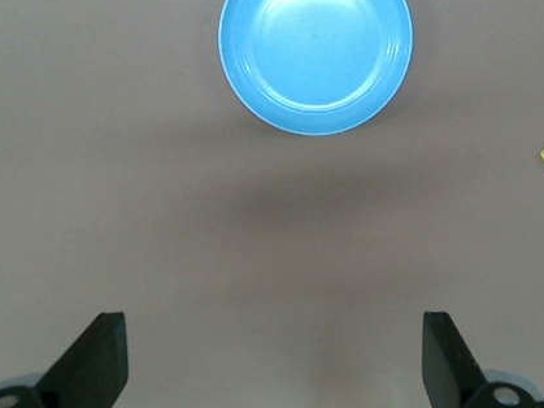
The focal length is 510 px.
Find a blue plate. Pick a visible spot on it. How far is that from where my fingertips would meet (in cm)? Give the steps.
Where the fingertips would meet: pixel (276, 323), depth ~ 16.4 cm
Blue plate: pixel (317, 33), depth ~ 53.0 cm
Ahead = object depth - fingertip depth = 53.0 - 16.4 = 36.6 cm
Right of the fingertips ~ 2.0 cm
Down from the fingertips ~ -16.7 cm
Total distance = sqrt(ahead**2 + right**2 + down**2) = sqrt(36.6**2 + 2.0**2 + (-16.7)**2) = 40.3 cm
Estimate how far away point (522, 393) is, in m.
0.103
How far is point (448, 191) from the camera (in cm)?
57.7
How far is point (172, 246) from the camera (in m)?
0.594
